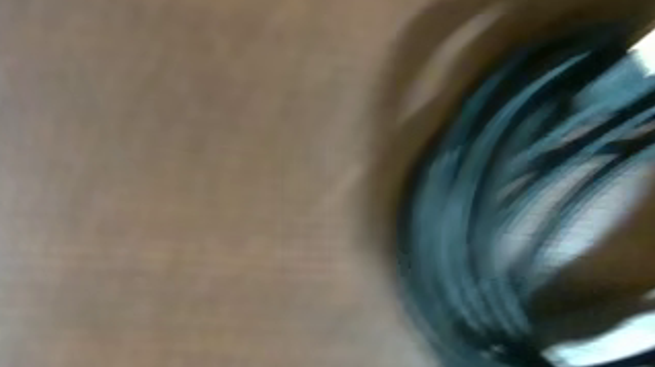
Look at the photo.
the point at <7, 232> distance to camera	0.192 metres
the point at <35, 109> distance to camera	0.185 metres
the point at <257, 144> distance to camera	0.193 metres
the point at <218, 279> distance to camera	0.202 metres
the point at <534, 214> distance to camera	0.205 metres
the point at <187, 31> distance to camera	0.183 metres
